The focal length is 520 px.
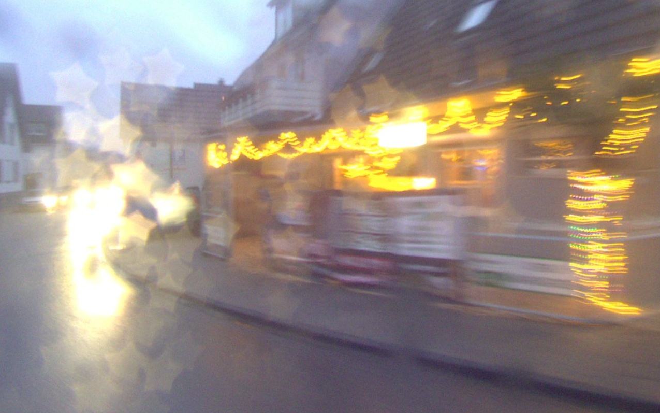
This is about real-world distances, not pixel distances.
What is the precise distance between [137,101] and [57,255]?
9.46 metres

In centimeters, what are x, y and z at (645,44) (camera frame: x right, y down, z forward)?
(346, -173, 565)

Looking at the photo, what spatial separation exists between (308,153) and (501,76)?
780cm

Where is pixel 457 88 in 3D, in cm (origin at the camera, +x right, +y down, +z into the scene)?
(225, -203, 909)

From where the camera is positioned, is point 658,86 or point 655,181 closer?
point 658,86

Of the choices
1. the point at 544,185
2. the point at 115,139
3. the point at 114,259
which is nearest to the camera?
the point at 544,185

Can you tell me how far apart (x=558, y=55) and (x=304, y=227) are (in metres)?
4.33

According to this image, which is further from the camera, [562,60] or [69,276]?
[69,276]

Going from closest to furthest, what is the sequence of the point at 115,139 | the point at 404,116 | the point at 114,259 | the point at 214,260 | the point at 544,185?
the point at 544,185 → the point at 404,116 → the point at 214,260 → the point at 114,259 → the point at 115,139

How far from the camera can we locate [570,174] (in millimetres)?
7469

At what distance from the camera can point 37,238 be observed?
18.1 metres

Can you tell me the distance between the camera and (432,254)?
657cm

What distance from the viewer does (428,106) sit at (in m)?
9.34

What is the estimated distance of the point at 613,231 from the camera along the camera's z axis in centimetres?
536

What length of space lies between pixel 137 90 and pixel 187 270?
13620mm

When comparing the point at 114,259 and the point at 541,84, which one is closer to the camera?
the point at 541,84

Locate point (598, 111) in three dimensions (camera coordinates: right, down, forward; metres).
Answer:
(2.84, -0.98, 5.47)

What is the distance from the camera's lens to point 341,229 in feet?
25.1

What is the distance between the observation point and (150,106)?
2127 cm

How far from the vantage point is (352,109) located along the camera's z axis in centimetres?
1352

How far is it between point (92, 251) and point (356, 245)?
1029 centimetres

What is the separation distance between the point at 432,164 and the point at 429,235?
12.9 ft

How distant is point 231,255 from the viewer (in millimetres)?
10628
